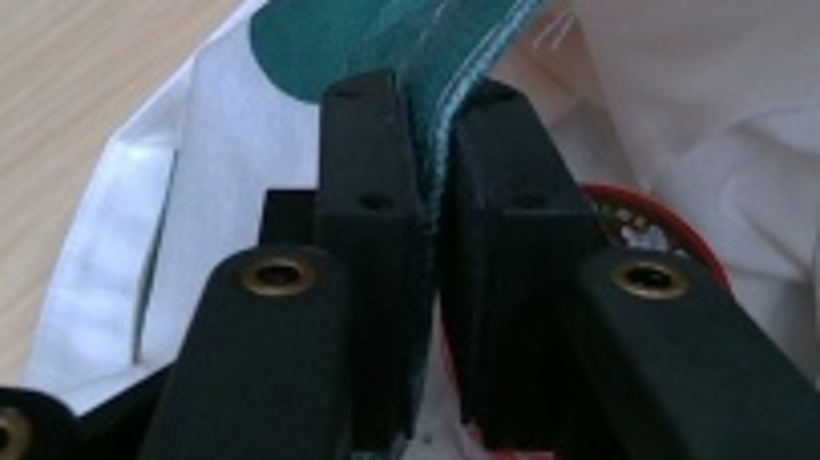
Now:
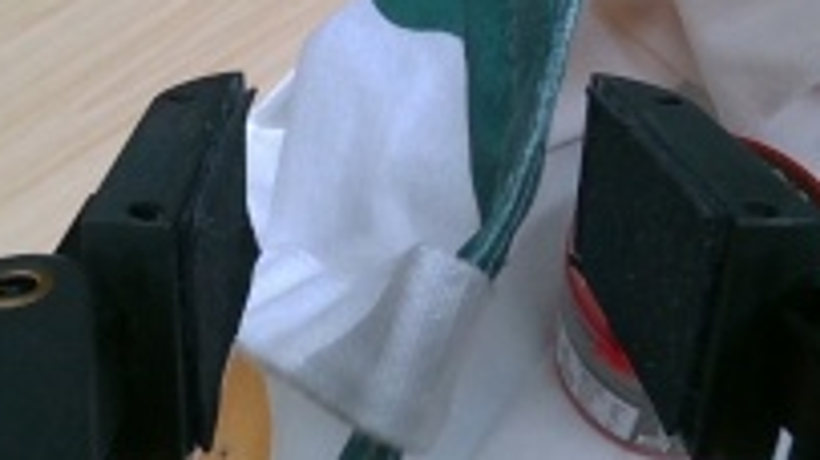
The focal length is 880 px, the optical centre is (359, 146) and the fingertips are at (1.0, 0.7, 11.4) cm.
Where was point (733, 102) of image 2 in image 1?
[643, 136]
